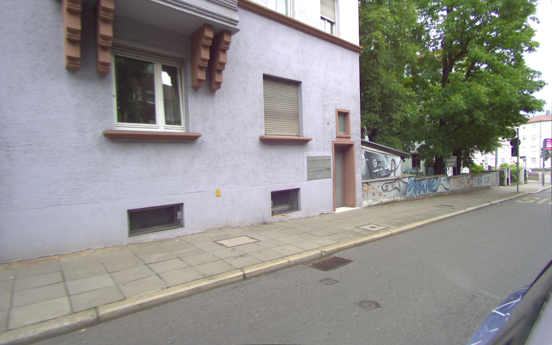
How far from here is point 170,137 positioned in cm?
602

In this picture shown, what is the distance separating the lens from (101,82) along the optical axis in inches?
204

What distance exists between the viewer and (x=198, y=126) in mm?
6408

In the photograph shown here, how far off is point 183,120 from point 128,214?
2.23 meters

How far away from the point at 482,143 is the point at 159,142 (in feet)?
70.7

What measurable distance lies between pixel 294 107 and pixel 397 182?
6.73 m

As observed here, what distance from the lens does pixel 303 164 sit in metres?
8.58

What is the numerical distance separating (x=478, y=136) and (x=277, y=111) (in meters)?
16.9

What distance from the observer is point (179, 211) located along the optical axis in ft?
20.5

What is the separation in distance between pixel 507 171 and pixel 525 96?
43.0ft

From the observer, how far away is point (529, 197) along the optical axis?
50.3 ft

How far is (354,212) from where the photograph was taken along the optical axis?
30.1ft

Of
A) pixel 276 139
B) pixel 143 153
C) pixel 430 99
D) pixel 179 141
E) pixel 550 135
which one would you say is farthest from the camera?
pixel 550 135

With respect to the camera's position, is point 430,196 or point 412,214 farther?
point 430,196

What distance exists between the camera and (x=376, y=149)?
11.8 meters

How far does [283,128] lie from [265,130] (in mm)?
810

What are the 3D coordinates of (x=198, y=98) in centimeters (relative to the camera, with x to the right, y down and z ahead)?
(-166, -154, 641)

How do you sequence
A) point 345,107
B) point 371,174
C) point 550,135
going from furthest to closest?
point 550,135
point 371,174
point 345,107

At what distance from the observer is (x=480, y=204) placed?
11.7 meters

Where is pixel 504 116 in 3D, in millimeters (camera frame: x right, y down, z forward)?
(13779, -2989, 16964)

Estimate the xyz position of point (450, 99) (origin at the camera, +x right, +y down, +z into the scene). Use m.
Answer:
(9.04, -3.37, 14.44)

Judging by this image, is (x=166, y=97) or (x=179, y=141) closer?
(x=179, y=141)

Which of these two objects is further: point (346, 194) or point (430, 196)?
point (430, 196)
